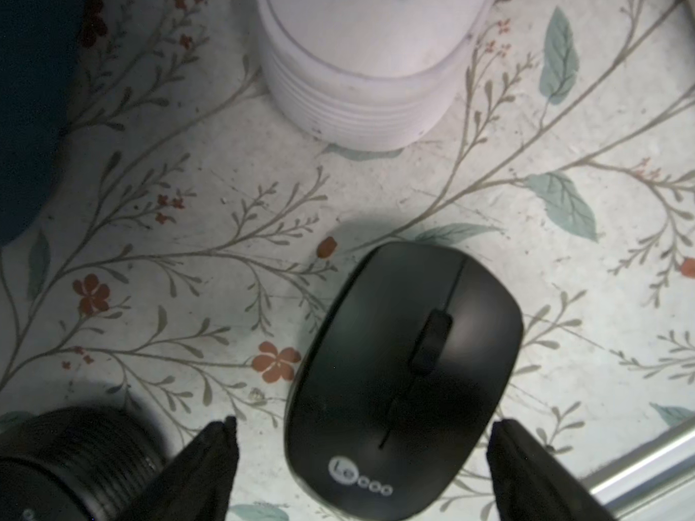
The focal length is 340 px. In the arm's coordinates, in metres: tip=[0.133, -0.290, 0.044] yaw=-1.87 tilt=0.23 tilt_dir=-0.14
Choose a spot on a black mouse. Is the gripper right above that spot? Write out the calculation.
Black mouse: at (404, 382)
Where the gripper would land: (357, 431)
Error right in the image ≈ 0.013 m
Error up in the image ≈ 0.015 m
Image right, in the arm's axes = (cos(yaw), sin(yaw)) = (cos(-1.87), sin(-1.87)) = (-0.295, -0.956)
Image up, in the arm's axes = (-sin(yaw), cos(yaw)) = (0.956, -0.295)
Move = error right * image right + error up * image up = 0.013 * (-0.295, -0.956) + 0.015 * (0.956, -0.295) = (0.011, -0.017) m
Goal = tip + move = (0.133, -0.290) + (0.011, -0.017) = (0.144, -0.307) m
Length of the move = sqrt(0.011^2 + (-0.017)^2) = 0.02025 m
Lined up (within 0.02 m)? 0.02025 >= 0.02, so no
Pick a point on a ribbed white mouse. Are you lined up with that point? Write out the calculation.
Ribbed white mouse: at (373, 20)
Where the gripper would land: (357, 431)
Error right in the image ≈ 0.003 m
Error up in the image ≈ 0.097 m
Image right, in the arm's axes = (cos(yaw), sin(yaw)) = (cos(-1.87), sin(-1.87)) = (-0.295, -0.956)
Image up, in the arm's axes = (-sin(yaw), cos(yaw)) = (0.956, -0.295)
Move = error right * image right + error up * image up = 0.003 * (-0.295, -0.956) + 0.097 * (0.956, -0.295) = (0.092, -0.031) m
Goal = tip + move = (0.133, -0.290) + (0.092, -0.031) = (0.225, -0.321) m
Length of the move = sqrt(0.092^2 + (-0.031)^2) = 0.097 m
Lined up (within 0.02 m)? 0.097 >= 0.02, so no
